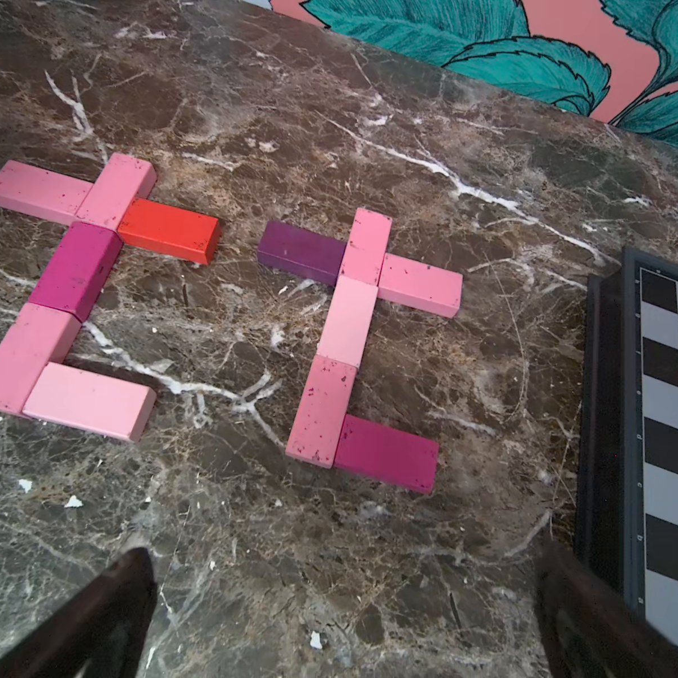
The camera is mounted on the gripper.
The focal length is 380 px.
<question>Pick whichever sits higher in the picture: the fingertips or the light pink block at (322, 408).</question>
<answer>In the picture, the light pink block at (322, 408) appears higher than the fingertips.</answer>
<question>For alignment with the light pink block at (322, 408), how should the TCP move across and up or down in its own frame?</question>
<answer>The sideways and vertical offset from the gripper's axis to the light pink block at (322, 408) is 1.4 cm left and 4.7 cm down.</answer>
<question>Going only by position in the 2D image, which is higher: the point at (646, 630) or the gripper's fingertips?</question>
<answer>The gripper's fingertips are higher in the 2D image.</answer>
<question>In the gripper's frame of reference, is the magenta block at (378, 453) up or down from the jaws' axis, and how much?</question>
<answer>The TCP, moving up or down in the end effector's frame to center on the magenta block at (378, 453), needs to go 6.6 cm down.</answer>
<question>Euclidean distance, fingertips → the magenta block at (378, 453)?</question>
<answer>The straight-line distance between the gripper tips and the magenta block at (378, 453) is 13.4 cm.</answer>
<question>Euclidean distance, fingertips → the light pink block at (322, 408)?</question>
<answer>The straight-line distance between the gripper tips and the light pink block at (322, 408) is 14.0 cm.</answer>
